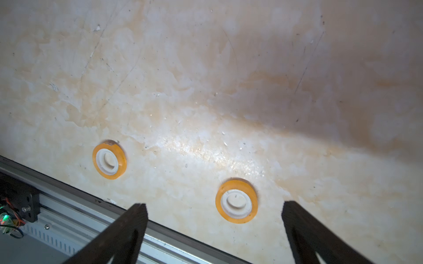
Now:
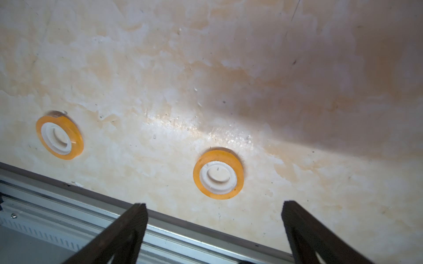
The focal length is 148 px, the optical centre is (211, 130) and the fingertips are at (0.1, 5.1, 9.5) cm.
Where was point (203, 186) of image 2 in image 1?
[222, 210]
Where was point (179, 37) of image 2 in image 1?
[215, 98]
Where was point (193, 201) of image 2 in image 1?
[212, 224]
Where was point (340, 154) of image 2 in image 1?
[336, 191]
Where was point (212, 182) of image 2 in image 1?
[230, 207]
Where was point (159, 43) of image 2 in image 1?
[200, 100]
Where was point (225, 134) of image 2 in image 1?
[244, 167]
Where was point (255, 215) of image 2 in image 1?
[266, 241]
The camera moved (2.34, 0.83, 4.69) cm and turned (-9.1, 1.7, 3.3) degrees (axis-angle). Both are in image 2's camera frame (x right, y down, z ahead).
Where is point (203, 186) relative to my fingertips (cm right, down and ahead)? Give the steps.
Match in image 1: (222, 210)
Lens distortion: small
Without the rotation = (222, 210) rotated by (9.1, -1.7, -3.3) degrees = (221, 181)
Shift in x = 221 - 203 = 18 px
Pixels from centre = 221 - 211 = 10 px
Depth = (focal length × move right - pixels from centre × move ahead) / shift = (148 × 2.34 - 10 × 4.69) / 18 = (346.32 - 46.9) / 18 = 299.42 / 18 = 16.6 cm
Right of the camera ≈ -1.0 cm
Down from the camera ≈ 5.9 cm
From the fingertips = (right, down, depth) - fingertips = (-1.0, 5.9, 16.6) - (0.1, 5.1, 9.5) = (-1.1, 0.8, 7.1) cm
Between the fingers? no
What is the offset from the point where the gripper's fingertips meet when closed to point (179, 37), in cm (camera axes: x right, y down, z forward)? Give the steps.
Match in image 1: (215, 98)
Lens distortion: small, but non-square pixels can throw off triangulation
Depth ≈ 12.5 cm
Right of the camera ≈ -2.8 cm
Down from the camera ≈ -7.3 cm
From the fingertips = (right, down, depth) - fingertips = (-2.8, -7.3, 12.5) - (0.1, 5.1, 9.5) = (-2.9, -12.4, 3.0) cm
Between the fingers? no
